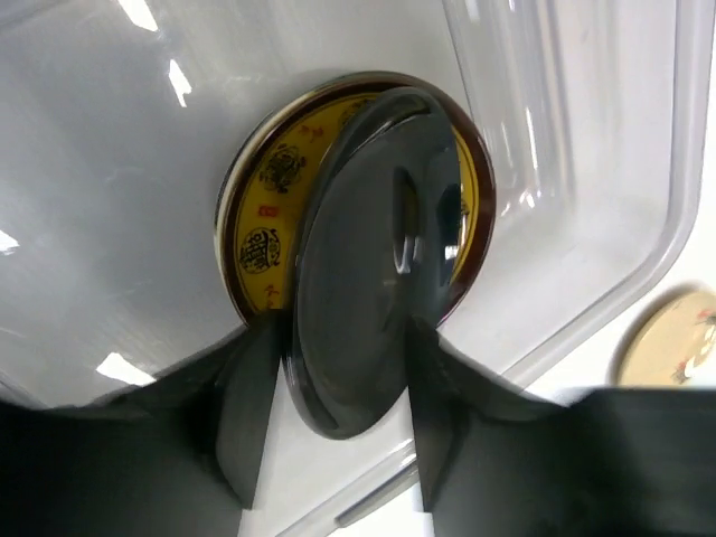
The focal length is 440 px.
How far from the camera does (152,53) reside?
0.183 meters

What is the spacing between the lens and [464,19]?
23.5 centimetres

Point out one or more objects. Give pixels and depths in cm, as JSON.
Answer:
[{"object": "glossy black plate", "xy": [375, 269], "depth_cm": 16.6}, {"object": "cream plate", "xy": [671, 336], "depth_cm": 46.6}]

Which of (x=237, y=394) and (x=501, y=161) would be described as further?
(x=501, y=161)

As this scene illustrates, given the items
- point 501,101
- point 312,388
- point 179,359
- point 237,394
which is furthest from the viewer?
point 501,101

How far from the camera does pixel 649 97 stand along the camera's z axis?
1.051 ft

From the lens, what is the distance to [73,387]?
22.5 cm

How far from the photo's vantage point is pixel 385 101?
0.164m

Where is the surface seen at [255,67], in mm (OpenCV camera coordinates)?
(-47, -94, 201)

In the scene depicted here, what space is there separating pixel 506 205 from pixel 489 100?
0.073 meters

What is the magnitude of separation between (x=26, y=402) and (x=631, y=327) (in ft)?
1.609

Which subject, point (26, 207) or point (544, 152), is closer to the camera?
point (26, 207)

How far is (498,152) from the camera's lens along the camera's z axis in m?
0.280

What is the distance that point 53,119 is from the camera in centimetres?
17.7

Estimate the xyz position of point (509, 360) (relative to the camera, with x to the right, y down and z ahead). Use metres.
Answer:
(0.129, 0.075, 0.373)

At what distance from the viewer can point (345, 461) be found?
0.337 m

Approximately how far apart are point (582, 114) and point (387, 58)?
0.157 meters

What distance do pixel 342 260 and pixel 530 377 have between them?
141mm
